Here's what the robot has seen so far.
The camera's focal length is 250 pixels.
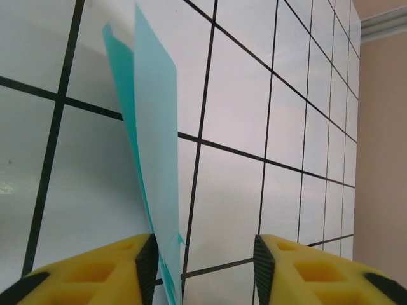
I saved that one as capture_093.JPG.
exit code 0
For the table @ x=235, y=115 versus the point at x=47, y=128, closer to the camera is the point at x=47, y=128.
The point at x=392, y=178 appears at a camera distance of 21.7 in.
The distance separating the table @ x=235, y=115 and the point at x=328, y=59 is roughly 11.7 in.
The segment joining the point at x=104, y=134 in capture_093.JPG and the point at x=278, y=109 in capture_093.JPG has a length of 8.3 in.
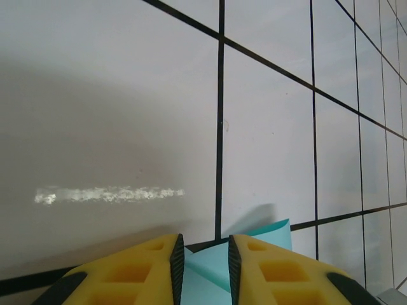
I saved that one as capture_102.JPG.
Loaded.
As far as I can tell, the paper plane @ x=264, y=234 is 5.0 in from the camera.
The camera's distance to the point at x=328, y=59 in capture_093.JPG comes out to 16.7 in.
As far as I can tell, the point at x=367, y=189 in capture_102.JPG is 10.2 in from the camera.
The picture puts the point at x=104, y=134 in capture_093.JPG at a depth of 5.5 in.
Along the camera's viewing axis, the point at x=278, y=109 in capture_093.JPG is 11.4 in out.
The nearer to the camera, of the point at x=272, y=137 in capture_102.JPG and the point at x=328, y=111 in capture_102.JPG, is the point at x=272, y=137 in capture_102.JPG.
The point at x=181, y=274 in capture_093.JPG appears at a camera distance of 7.1 in.
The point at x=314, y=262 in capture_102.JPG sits 2.8 in from the camera.
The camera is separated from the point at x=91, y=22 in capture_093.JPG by 5.3 in.
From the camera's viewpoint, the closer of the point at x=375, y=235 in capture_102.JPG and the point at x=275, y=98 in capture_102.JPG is the point at x=275, y=98 in capture_102.JPG.
